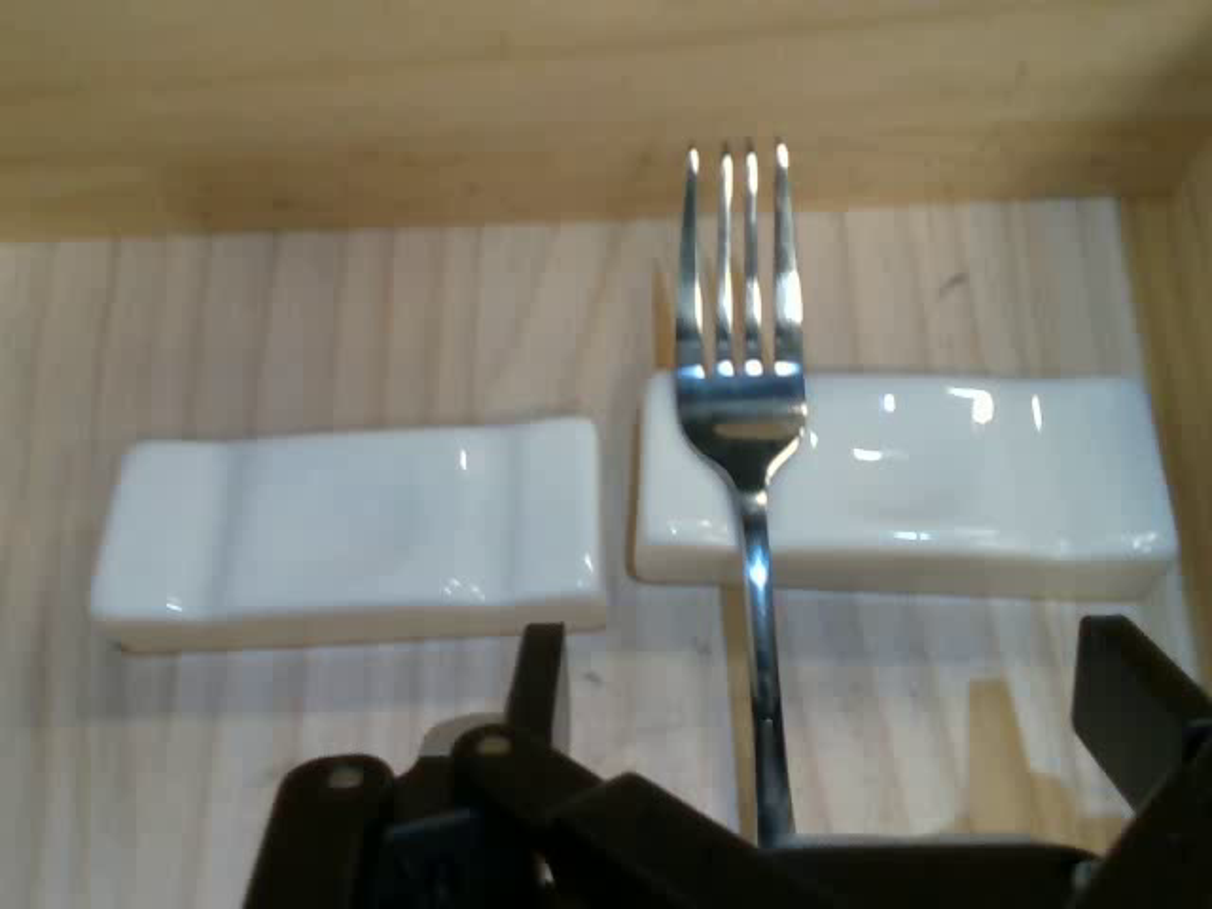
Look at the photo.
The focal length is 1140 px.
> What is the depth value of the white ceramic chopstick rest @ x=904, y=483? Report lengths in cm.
Close to 23.2 centimeters.
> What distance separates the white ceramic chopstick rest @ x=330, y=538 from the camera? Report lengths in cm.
Close to 23.9 centimeters.
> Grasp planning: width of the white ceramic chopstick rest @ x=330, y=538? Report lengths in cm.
About 4.4 centimeters, judging by the image.
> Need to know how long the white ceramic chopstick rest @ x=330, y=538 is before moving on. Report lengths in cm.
That's around 10.5 centimeters.
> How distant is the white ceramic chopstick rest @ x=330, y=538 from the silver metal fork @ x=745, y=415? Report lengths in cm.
Roughly 9.0 centimeters.
